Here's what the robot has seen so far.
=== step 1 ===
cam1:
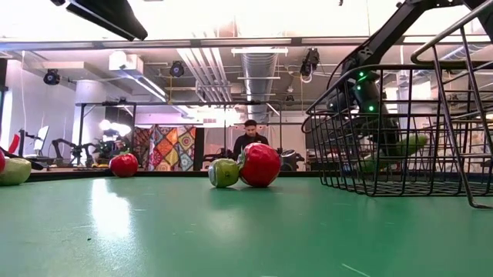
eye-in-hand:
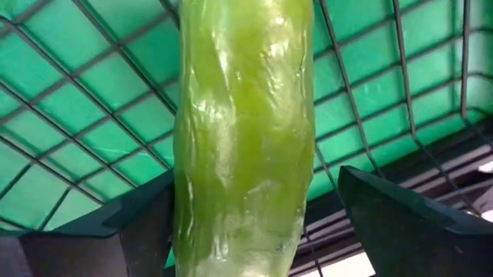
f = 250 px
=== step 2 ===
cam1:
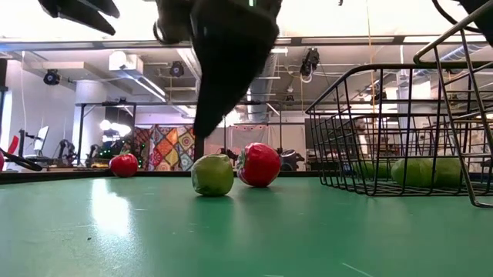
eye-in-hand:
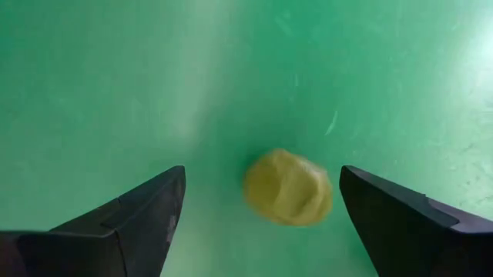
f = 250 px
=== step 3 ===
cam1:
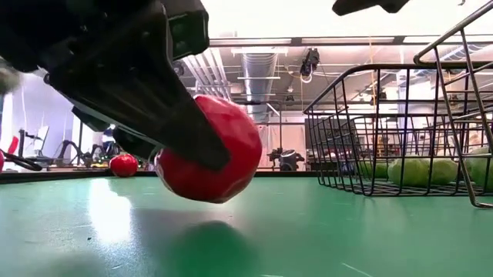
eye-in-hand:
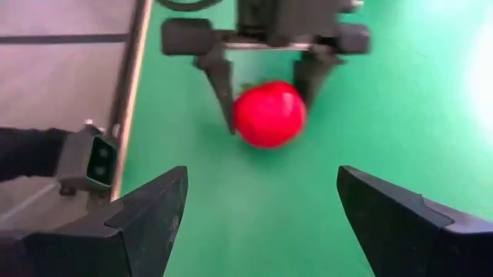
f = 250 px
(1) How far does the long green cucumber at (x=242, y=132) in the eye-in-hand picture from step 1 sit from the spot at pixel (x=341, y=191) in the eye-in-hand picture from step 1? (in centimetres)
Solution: 5.8 centimetres
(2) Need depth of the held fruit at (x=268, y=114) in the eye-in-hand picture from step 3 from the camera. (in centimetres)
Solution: 21.7 centimetres
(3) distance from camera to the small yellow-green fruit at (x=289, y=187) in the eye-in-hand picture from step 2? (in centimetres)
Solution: 14.6 centimetres
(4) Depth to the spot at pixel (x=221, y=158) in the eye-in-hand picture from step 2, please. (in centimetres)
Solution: 17.5 centimetres
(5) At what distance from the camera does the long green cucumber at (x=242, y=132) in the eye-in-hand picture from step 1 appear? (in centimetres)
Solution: 7.6 centimetres
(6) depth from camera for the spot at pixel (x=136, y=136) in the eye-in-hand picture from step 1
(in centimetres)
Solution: 14.3 centimetres
